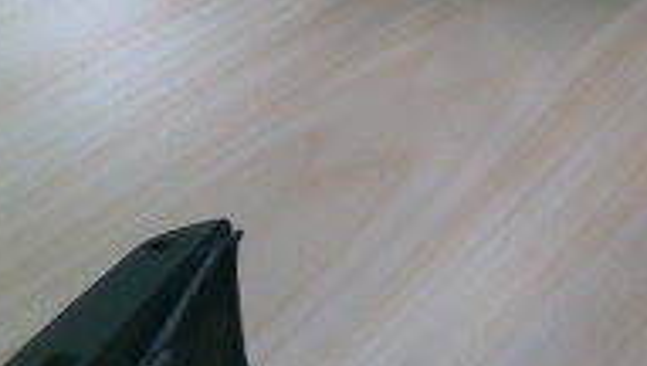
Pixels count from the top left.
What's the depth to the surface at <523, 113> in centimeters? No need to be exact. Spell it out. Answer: eighteen centimetres
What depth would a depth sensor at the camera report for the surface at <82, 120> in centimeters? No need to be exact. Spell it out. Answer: nineteen centimetres
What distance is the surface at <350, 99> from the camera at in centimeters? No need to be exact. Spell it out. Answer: nineteen centimetres
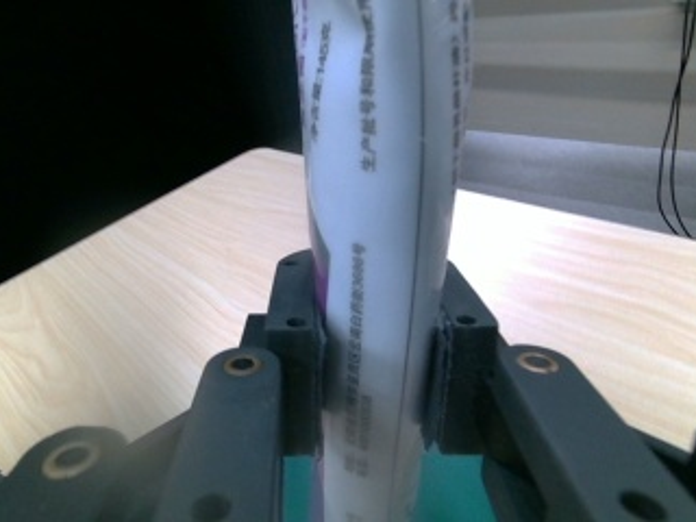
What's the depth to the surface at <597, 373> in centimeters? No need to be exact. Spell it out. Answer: twenty-six centimetres
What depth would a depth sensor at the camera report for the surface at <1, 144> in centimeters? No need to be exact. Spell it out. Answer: seventy-five centimetres
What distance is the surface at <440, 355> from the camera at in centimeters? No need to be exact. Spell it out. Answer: eight centimetres
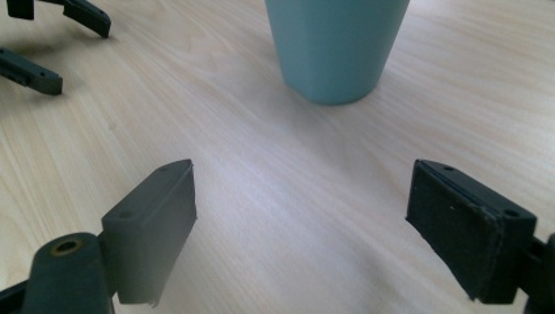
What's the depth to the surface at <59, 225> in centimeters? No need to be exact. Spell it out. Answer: sixteen centimetres
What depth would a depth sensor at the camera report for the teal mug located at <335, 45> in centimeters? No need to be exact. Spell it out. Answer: fifteen centimetres
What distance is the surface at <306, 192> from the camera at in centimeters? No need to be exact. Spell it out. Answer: sixteen centimetres
